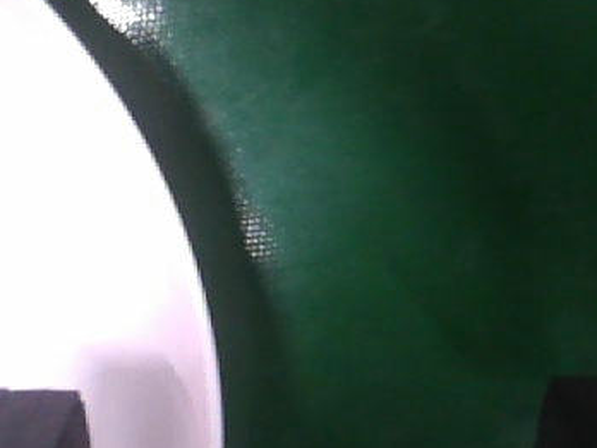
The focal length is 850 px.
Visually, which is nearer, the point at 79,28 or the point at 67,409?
the point at 67,409

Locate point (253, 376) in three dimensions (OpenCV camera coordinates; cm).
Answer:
(-0.8, 2.6, 14.5)

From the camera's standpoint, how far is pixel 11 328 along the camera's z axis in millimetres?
142

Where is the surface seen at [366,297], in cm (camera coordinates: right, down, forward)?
(1.1, 1.2, 14.1)

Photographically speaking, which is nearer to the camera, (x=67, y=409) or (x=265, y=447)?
(x=67, y=409)

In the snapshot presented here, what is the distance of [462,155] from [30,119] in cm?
6.9

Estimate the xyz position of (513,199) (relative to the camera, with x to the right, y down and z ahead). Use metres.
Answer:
(0.035, -0.004, 0.138)

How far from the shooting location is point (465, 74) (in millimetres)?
135

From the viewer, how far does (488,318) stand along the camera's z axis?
14.1 cm

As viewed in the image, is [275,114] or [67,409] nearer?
[67,409]

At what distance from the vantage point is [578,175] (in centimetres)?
13.6

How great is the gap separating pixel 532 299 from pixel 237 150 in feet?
0.18

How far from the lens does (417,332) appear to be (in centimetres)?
14.1

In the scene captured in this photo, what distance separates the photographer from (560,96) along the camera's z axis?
0.440 feet

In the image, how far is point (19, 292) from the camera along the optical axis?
14.1 cm

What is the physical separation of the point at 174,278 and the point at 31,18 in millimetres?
45

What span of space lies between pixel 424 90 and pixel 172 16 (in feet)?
0.14

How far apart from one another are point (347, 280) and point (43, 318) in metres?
0.05

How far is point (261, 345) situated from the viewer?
0.14m

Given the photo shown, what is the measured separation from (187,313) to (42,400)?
1.38 inches

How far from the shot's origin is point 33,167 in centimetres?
13.7
